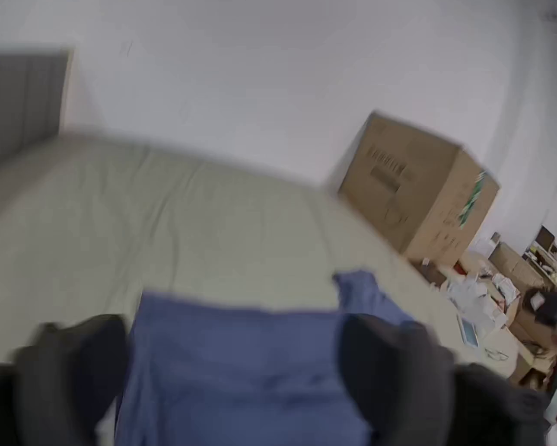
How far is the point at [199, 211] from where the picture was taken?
61.7 cm
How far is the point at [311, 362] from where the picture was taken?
36.9 cm
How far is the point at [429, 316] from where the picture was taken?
65.6 cm
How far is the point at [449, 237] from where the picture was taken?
98.2 cm
